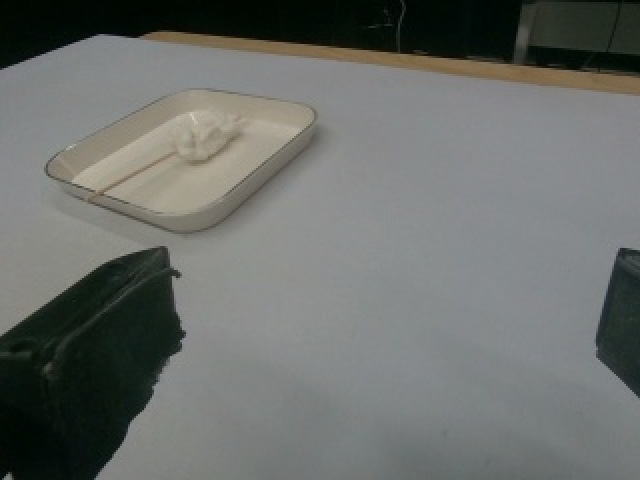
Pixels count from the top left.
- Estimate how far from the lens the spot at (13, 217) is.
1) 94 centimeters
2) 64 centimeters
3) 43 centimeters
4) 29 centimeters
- 4) 29 centimeters
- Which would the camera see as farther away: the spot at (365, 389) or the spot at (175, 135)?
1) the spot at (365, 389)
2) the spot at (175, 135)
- 2) the spot at (175, 135)
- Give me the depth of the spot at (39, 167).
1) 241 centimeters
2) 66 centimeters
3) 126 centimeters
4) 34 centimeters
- 4) 34 centimeters
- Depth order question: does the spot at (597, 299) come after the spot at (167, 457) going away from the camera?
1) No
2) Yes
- 2) Yes
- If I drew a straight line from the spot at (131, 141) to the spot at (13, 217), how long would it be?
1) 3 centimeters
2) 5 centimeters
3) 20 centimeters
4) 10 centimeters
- 4) 10 centimeters
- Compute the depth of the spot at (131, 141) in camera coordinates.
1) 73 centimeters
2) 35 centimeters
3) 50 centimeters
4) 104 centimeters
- 2) 35 centimeters
